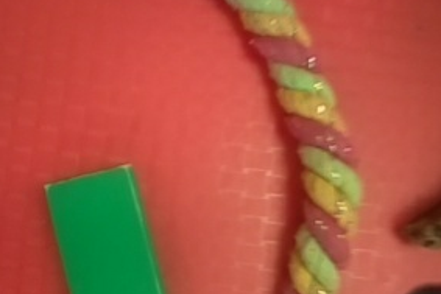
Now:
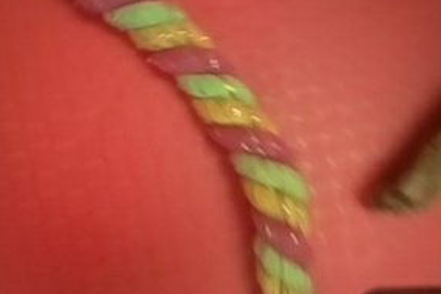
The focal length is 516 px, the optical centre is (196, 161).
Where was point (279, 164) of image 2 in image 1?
[345, 165]
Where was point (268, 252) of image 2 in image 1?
[311, 244]
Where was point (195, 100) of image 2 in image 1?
[282, 89]
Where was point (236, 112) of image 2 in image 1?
[319, 108]
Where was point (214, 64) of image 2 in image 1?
[311, 62]
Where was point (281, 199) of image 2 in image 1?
[338, 197]
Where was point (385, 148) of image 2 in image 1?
[429, 189]
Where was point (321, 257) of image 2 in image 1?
[347, 270]
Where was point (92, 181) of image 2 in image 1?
[161, 135]
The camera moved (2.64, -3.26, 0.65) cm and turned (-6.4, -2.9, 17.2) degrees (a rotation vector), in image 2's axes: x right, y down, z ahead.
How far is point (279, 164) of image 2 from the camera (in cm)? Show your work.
In image 1: (345, 165)
Lens distortion: small
Without the rotation = (345, 165) rotated by (6.4, 2.9, -17.2) degrees = (361, 58)
Disparity in y = 58 - 164 = -106 px
Pixels from centre = 58 - 161 = -103 px
Depth = (focal length * move down - pixels from centre * move ahead) / disparity = (516 * (-3.26) - (-103) * 0.65) / (-106) = (-1682.16 - (-66.95)) / (-106) = -1615.21 / (-106) = 15.2 cm
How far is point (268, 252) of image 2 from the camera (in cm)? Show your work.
In image 1: (311, 244)
Lens distortion: small
Without the rotation = (311, 244) rotated by (6.4, 2.9, -17.2) degrees = (348, 146)
Disparity in y = 146 - 252 = -106 px
Pixels from centre = 146 - 161 = -15 px
Depth = (focal length * move down - pixels from centre * move ahead) / disparity = (516 * (-3.26) - (-15) * 0.65) / (-106) = (-1682.16 - (-9.75)) / (-106) = -1672.41 / (-106) = 15.8 cm
